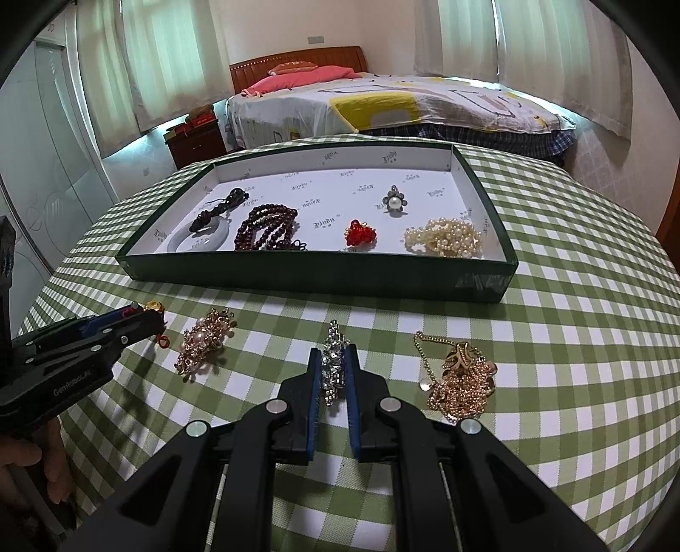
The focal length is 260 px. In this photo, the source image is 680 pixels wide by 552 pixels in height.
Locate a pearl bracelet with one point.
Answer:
(444, 238)

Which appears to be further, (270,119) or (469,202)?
(270,119)

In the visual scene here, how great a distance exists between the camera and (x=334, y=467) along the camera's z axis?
9.8cm

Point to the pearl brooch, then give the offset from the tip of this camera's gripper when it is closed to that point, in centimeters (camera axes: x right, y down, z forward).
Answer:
(204,344), offset (-7.4, -0.6, 0.6)

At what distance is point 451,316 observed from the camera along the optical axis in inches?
5.61

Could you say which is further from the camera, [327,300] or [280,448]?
[327,300]

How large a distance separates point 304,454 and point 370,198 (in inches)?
8.97

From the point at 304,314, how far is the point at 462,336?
3.71 inches

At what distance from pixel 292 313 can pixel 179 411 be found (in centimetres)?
9.4

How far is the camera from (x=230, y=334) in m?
0.156

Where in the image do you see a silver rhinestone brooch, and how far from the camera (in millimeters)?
(334, 367), 121 millimeters

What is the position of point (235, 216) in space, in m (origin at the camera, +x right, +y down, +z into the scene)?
(-0.102, -0.081, 0.257)

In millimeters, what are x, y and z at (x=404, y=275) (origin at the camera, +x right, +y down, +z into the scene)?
(40, -9, 140)

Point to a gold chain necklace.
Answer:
(461,378)

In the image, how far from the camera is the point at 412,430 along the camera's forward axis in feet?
0.205

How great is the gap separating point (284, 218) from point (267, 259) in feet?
0.279

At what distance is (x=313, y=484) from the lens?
0.306ft

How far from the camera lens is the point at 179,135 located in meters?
1.514

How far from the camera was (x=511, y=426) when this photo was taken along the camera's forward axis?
0.093m

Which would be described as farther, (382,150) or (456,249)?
(382,150)

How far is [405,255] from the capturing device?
0.127 m
